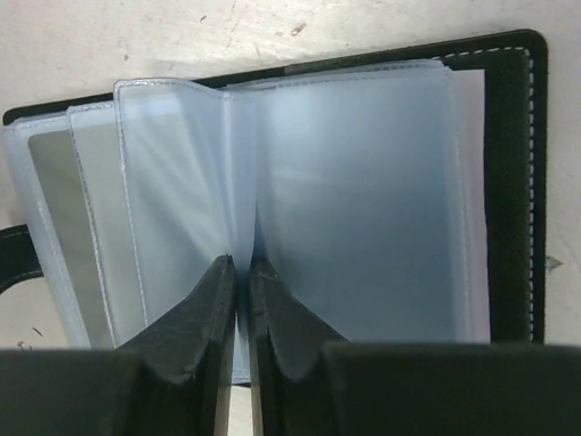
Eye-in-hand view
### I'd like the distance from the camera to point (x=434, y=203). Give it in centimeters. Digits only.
12.2

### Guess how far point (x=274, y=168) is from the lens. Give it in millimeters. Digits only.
129

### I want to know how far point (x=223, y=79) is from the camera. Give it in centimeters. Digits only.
13.4

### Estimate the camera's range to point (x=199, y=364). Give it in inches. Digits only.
2.7

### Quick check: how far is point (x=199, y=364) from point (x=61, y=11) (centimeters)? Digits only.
12.2

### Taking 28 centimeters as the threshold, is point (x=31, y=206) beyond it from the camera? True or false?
false

